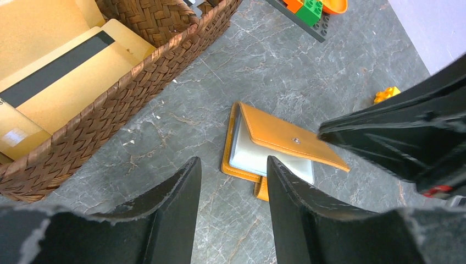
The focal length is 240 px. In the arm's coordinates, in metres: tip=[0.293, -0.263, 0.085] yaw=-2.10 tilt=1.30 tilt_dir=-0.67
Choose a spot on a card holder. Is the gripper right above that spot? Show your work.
Card holder: at (276, 135)
Going straight down, the gripper lands at: (197, 181)
Gap right in the image ≈ 0.052 m
Gap up in the image ≈ 0.036 m
Image right, in the arm's axes = (cos(yaw), sin(yaw)) = (cos(-2.10), sin(-2.10)) = (-0.505, -0.863)
Image up, in the arm's axes = (-sin(yaw), cos(yaw)) = (0.863, -0.505)
Move = gap right × image right + gap up × image up = 0.052 × (-0.505, -0.863) + 0.036 × (0.863, -0.505) = (0.005, -0.063) m
Goal = tip + move = (0.293, -0.263) + (0.005, -0.063) = (0.298, -0.326) m
Distance to move = √(0.005² + (-0.063)²) = 0.063 m
Lined up (within 0.02 m)? 0.063 ≥ 0.02, so no
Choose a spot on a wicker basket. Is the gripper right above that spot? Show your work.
Wicker basket: at (182, 34)
Going straight down, the gripper lands at: (197, 181)
Gap right in the image ≈ -0.041 m
Gap up in the image ≈ 0.080 m
Image right, in the arm's axes = (cos(yaw), sin(yaw)) = (cos(-2.10), sin(-2.10)) = (-0.505, -0.863)
Image up, in the arm's axes = (-sin(yaw), cos(yaw)) = (0.863, -0.505)
Move = gap right × image right + gap up × image up = -0.041 × (-0.505, -0.863) + 0.080 × (0.863, -0.505) = (0.090, -0.005) m
Goal = tip + move = (0.293, -0.263) + (0.090, -0.005) = (0.383, -0.268) m
Distance to move = √(0.090² + (-0.005)²) = 0.090 m
Lined up (within 0.02 m)? 0.090 ≥ 0.02, so no
